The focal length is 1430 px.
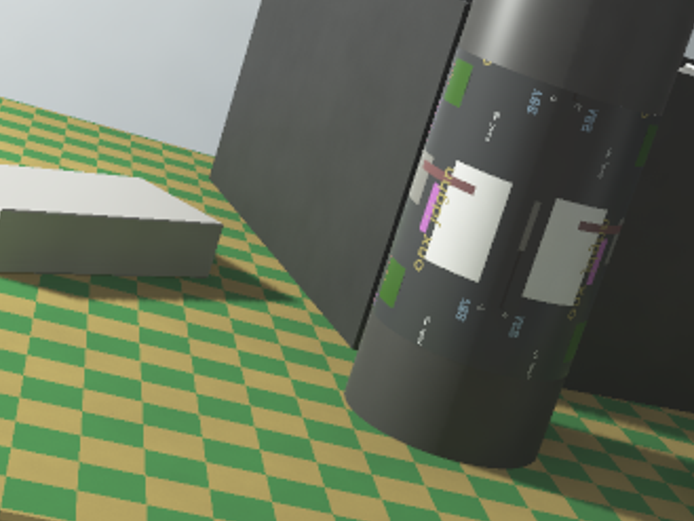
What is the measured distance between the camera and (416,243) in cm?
57.3

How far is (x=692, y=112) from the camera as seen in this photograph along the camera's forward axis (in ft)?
2.281

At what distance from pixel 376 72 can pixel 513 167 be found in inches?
7.44

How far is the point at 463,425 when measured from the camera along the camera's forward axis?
56.9 cm

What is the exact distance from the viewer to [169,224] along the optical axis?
68.7 centimetres

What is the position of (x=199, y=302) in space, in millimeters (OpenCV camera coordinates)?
(-69, 20, 676)

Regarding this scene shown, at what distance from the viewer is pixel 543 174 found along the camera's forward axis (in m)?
0.545

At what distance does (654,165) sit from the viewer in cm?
69.8

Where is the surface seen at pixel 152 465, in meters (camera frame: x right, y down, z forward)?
(-0.065, 0.068, 0.483)

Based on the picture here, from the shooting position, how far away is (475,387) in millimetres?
566

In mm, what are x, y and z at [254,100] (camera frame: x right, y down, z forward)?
(-57, -99, 892)

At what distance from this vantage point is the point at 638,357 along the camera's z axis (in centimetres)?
73.3

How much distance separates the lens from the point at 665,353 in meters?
0.737
